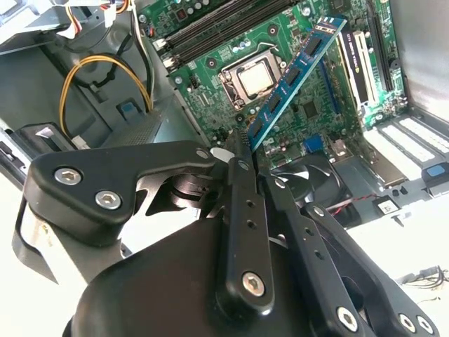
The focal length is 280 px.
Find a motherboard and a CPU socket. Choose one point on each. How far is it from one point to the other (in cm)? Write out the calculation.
Motherboard: at (225, 52), depth ≈ 30.8 cm
CPU socket: at (248, 80), depth ≈ 31.9 cm
Difference across the image ≈ 3.9 cm
Depth difference = 31.9 − 30.8 = 1.1 cm
Distance = √(difference across the image² + depth difference²) = √(3.9² + 1.1²) = 4.1 cm
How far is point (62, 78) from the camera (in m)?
0.311
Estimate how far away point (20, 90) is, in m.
0.243
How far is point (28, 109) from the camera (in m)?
0.244
